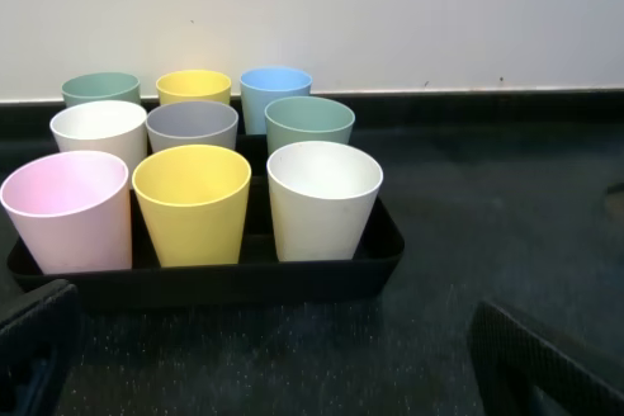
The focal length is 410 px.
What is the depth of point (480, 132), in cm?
51.9
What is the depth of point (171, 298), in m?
0.272
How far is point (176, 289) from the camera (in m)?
0.267
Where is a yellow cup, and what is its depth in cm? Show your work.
Position in the image: (190, 179)
Edge pixels: (191, 145), (191, 264)
Size in pixels = 264 - 145 = 119 px
Physical size ≈ 8.3 cm
Distance = focal length × physical size / size in pixels = 410 × 8.3 / 119 = 28.6 cm
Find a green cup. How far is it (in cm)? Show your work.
Position in the image: (306, 118)
Edge pixels: (266, 127), (354, 115)
Size in pixels = √((354 - 266)² + (127 - 115)²) = 89 px
Physical size ≈ 7.5 cm
Distance = focal length × physical size / size in pixels = 410 × 7.5 / 89 = 34.6 cm
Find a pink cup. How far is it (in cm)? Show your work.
Position in the image: (64, 194)
Edge pixels: (62, 153), (69, 272)
Size in pixels = √((69 - 62)² + (272 - 153)²) = 119 px
Physical size ≈ 8.1 cm
Distance = focal length × physical size / size in pixels = 410 × 8.1 / 119 = 27.9 cm
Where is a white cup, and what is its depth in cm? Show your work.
Position in the image: (326, 175)
Edge pixels: (325, 142), (325, 259)
Size in pixels = 259 - 142 = 117 px
Physical size ≈ 8.3 cm
Distance = focal length × physical size / size in pixels = 410 × 8.3 / 117 = 29.1 cm
